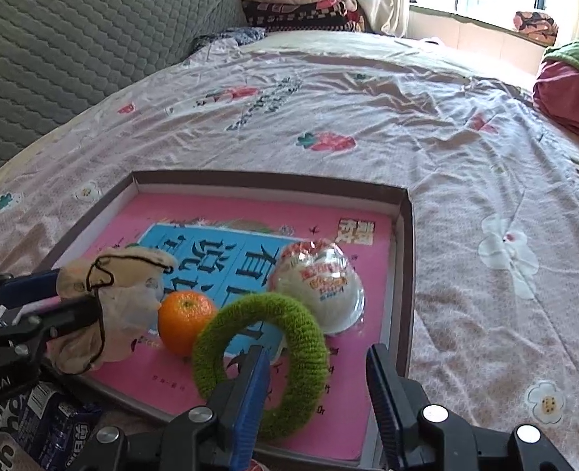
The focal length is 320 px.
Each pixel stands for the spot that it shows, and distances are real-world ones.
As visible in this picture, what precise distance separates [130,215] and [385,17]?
7.991ft

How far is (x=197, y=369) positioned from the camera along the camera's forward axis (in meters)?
0.15

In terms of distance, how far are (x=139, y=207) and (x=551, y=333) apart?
408 millimetres

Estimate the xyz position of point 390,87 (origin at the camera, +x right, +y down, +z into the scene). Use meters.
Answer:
(0.185, -0.289, 0.546)

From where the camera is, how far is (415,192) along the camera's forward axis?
0.31 metres

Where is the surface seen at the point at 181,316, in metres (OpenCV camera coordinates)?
(-0.062, 0.044, 0.171)

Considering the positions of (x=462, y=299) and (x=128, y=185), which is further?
(x=128, y=185)

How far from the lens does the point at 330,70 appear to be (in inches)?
25.42

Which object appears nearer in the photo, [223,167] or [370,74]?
[223,167]

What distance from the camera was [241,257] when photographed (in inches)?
9.87

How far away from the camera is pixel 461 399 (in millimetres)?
144

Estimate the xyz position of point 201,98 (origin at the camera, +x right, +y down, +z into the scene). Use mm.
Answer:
(-172, -266, 562)

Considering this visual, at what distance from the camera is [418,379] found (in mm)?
162

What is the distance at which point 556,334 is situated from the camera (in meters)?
0.17

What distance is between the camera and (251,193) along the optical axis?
0.31m

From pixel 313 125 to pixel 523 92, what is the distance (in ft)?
2.08

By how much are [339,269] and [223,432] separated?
0.11 meters

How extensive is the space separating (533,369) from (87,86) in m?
1.10

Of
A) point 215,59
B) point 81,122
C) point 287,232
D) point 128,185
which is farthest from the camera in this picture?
point 215,59

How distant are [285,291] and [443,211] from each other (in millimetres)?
203

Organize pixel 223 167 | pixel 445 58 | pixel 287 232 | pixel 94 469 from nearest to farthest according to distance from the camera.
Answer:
1. pixel 94 469
2. pixel 287 232
3. pixel 223 167
4. pixel 445 58

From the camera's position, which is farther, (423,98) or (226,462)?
(423,98)

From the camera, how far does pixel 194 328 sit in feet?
0.55
